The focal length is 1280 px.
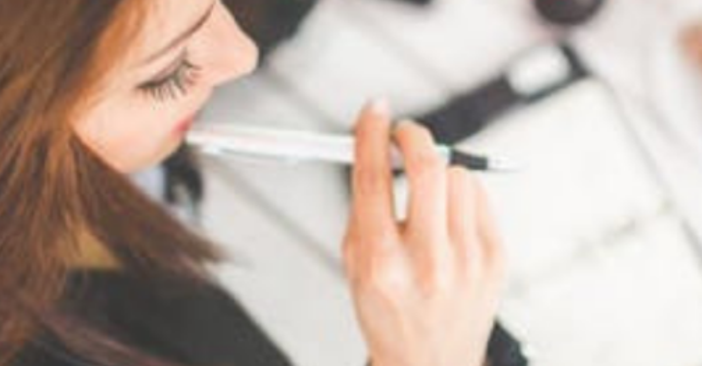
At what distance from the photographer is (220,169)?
100 centimetres

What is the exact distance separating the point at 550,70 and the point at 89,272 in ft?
1.21

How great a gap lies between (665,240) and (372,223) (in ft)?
1.02

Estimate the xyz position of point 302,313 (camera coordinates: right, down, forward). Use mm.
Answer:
(-36, 99, 983)

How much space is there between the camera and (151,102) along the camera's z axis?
69 cm

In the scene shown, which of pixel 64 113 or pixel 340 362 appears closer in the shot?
pixel 64 113

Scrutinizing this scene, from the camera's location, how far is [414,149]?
2.39ft

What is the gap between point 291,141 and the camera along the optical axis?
0.81m

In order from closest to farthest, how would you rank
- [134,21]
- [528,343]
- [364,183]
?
[134,21]
[364,183]
[528,343]

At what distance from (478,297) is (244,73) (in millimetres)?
189

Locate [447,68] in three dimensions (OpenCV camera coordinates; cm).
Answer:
(8, -9, 100)

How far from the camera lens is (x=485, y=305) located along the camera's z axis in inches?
29.3

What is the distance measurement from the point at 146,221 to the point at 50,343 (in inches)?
3.9

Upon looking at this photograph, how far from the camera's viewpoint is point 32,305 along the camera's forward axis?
0.79 meters

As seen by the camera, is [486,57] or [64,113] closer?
[64,113]

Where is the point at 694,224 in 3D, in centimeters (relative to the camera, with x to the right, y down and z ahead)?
(26, 3, 96)

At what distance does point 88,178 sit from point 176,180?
188 millimetres

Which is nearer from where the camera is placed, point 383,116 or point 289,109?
point 383,116

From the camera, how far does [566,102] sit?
964 mm

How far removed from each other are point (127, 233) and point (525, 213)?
0.29m

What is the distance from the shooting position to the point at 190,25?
0.63 m

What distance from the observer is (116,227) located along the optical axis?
87 cm

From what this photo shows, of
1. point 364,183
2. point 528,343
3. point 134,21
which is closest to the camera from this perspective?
point 134,21
